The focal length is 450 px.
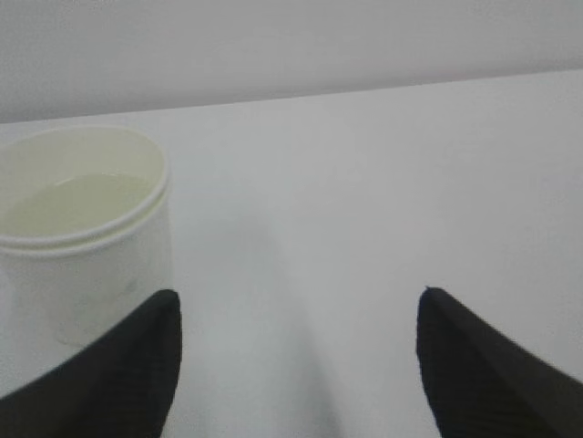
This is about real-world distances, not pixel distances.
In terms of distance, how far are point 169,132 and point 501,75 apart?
370mm

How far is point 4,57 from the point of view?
362 millimetres

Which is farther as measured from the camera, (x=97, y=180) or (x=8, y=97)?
(x=8, y=97)

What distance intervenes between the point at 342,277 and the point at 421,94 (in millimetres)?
265

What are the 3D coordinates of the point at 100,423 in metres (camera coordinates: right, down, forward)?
(-0.032, 0.036, 0.075)

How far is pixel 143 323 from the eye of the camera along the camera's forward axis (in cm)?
9.7

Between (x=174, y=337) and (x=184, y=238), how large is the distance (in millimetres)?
164

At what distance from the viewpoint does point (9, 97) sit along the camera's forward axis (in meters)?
0.383

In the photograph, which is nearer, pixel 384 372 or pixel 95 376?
pixel 95 376

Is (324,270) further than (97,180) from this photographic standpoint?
Yes

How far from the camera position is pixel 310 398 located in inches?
7.61

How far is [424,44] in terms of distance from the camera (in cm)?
45.3

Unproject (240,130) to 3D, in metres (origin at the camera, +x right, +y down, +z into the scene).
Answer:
(-0.044, -0.062, 0.379)

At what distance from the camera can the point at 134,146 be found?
0.640 feet

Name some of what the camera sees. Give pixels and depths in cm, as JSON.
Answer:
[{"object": "cup", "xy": [86, 247], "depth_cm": 14.7}]

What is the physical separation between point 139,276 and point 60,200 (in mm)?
52

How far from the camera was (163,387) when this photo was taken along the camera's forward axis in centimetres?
10.6

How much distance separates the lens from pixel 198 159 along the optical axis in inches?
13.55
